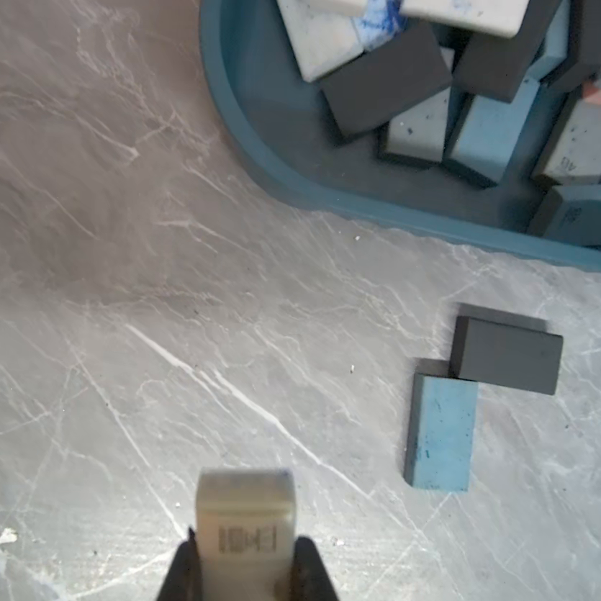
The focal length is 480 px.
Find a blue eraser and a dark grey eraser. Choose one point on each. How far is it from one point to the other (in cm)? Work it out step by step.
Blue eraser: pixel (444, 399), depth ≈ 20.1 cm
Dark grey eraser: pixel (401, 73), depth ≈ 18.8 cm
Difference in the image plane ≈ 12.4 cm
Depth difference = 20.1 - 18.8 = 1.3 cm
Straight-line distance = sqrt(difference in the image plane^2 + depth difference^2) = sqrt(12.4^2 + 1.3^2) = 12.5 cm
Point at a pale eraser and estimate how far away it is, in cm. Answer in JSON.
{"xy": [324, 37], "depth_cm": 18.9}
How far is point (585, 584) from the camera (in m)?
0.22
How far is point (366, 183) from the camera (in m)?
0.21
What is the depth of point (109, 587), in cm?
19.6
